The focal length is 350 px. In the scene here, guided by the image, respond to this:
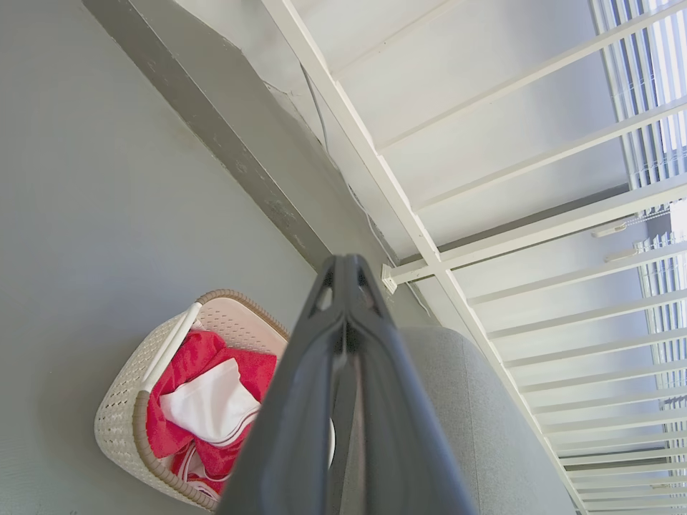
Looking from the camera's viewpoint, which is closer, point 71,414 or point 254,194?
point 71,414

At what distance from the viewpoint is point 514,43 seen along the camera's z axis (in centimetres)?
80.4

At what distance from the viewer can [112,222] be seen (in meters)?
0.484

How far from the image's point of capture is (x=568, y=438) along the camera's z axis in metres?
1.498

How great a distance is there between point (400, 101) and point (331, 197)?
0.317 meters

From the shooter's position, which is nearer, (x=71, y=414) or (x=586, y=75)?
(x=71, y=414)

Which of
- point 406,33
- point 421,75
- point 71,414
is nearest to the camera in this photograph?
point 71,414

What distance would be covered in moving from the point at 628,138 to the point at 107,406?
43.53 inches

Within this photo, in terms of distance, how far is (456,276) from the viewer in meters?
1.249

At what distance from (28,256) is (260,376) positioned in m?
0.330

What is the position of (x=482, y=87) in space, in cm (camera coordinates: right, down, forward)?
(35.2, -43.1, 87.8)

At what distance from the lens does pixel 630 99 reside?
0.718m

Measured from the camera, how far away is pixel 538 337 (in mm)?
1195

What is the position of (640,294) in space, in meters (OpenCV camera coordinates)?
(0.869, 0.108, 1.031)

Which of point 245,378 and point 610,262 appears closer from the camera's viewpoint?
point 245,378

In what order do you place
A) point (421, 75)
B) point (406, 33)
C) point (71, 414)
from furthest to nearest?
point (421, 75) → point (406, 33) → point (71, 414)

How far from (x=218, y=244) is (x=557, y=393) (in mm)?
1369

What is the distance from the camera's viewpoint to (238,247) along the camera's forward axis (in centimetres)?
68.4

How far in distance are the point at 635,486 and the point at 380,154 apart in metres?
1.958

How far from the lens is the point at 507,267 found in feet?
3.862

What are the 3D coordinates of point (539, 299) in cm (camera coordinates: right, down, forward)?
(60.9, 13.0, 110.4)

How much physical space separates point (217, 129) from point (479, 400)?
2.292 feet

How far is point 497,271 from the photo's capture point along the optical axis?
46.91 inches
